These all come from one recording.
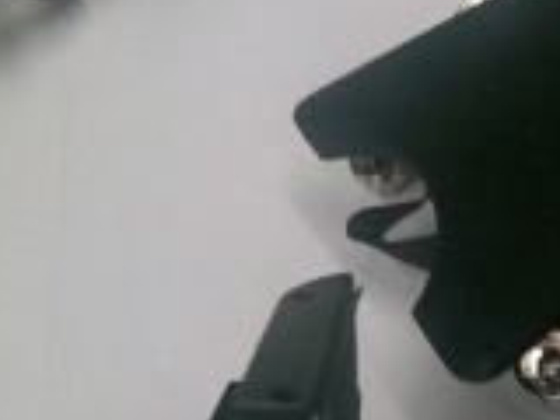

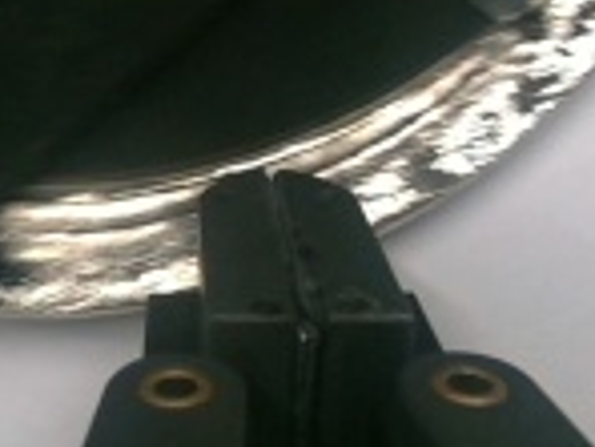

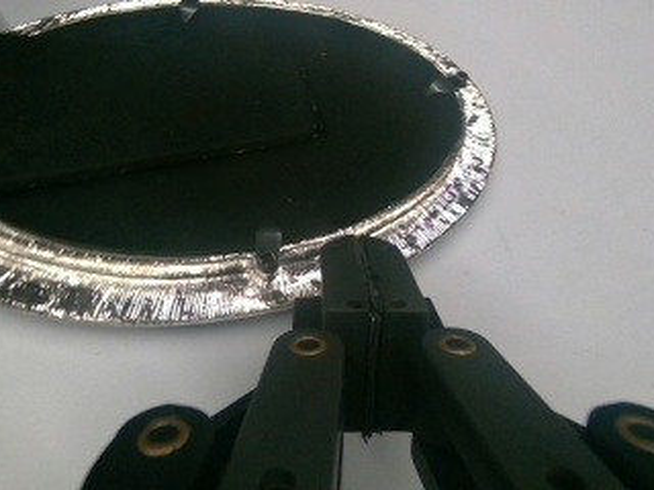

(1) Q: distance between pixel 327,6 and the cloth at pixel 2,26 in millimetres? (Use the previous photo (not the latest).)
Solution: 44 mm.
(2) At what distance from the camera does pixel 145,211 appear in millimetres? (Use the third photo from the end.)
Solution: 182 mm.
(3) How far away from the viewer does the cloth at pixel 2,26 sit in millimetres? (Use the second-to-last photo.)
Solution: 110 mm.
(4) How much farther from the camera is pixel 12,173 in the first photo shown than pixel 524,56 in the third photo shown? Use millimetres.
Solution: 38 mm.
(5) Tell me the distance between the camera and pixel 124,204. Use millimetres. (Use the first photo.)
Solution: 187 mm.
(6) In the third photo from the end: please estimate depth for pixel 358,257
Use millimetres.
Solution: 142 mm.
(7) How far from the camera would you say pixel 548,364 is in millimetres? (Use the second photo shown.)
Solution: 115 mm.
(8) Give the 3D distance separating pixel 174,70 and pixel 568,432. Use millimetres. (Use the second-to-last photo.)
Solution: 65 mm.
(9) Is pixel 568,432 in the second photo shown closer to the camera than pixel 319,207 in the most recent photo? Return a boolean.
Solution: True
